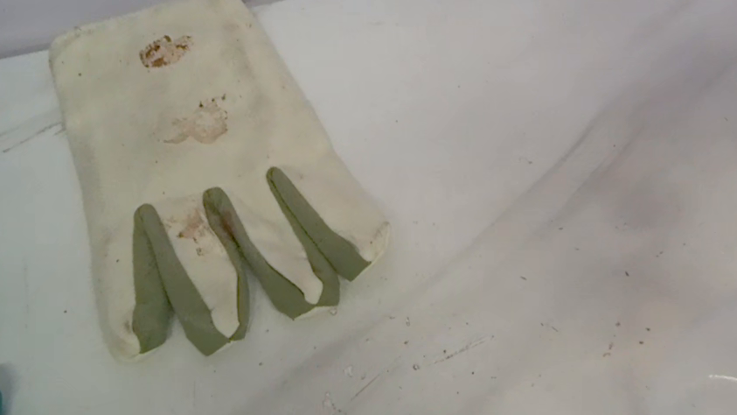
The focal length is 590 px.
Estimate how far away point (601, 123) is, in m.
0.341
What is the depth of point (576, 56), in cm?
37.1
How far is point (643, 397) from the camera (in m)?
0.258
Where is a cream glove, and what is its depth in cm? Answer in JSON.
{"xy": [219, 186], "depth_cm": 32.1}
